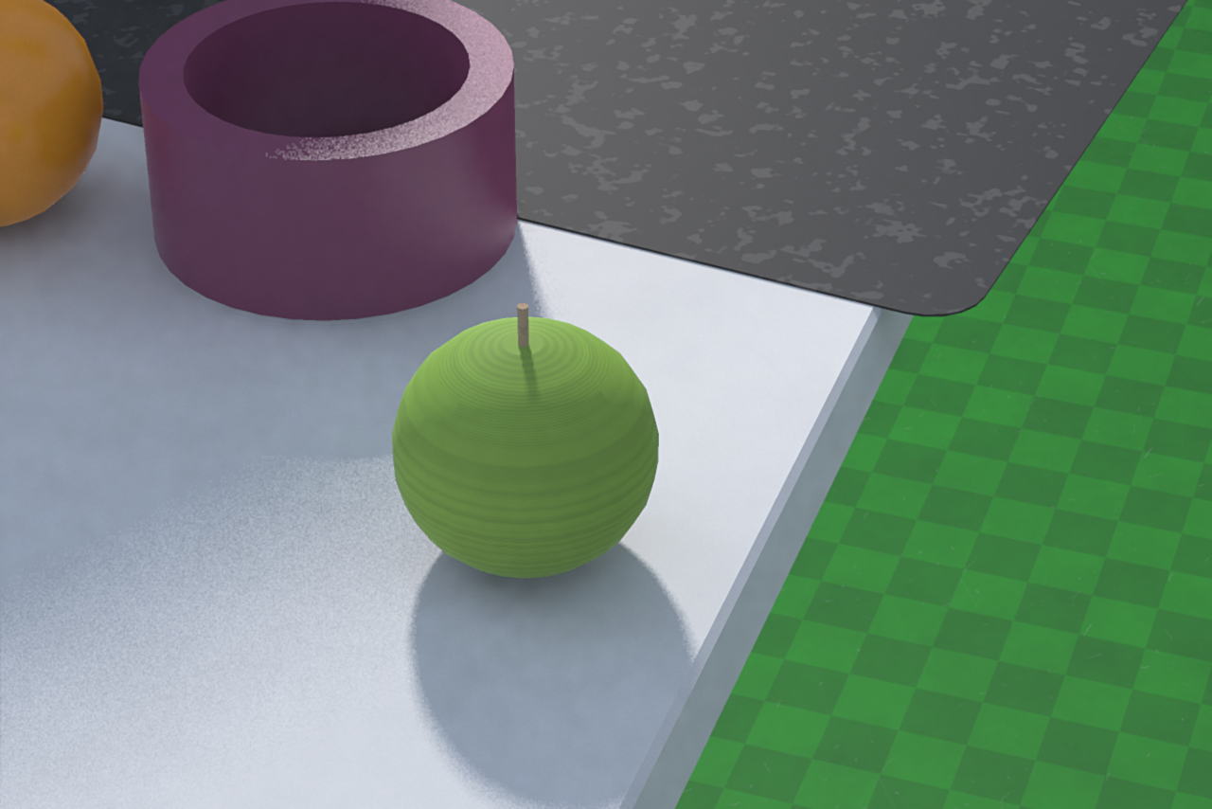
Is it the point at [623, 15] or the point at [1116, 416] that's closer to the camera?
That's the point at [623, 15].

Say the depth of the point at [177, 62].
Estimated at 80.3 centimeters.

What's the z-distance of the point at [741, 402] from the camera?
Around 75.7 centimeters.

Does the point at [559, 806] lie beyond 40 centimeters of the camera? Yes or no?
yes

Compare the depth of the point at [1207, 544] and the point at [564, 525]. Which is farther?
The point at [1207, 544] is deeper.

